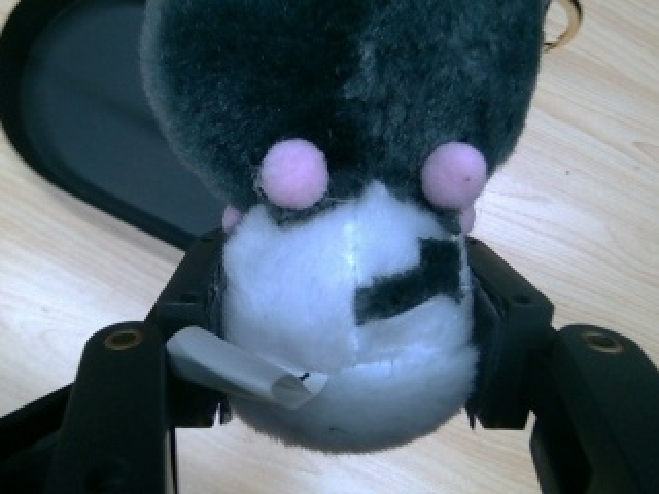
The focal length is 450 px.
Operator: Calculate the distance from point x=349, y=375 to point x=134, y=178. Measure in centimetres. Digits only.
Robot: 26.6
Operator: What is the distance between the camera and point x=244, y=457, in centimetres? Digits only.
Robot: 28.8
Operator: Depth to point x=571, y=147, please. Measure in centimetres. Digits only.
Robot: 31.7
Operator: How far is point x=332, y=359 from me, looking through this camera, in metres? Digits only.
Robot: 0.067
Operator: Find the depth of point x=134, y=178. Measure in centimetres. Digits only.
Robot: 28.9
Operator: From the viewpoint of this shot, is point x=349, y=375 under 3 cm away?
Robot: No.
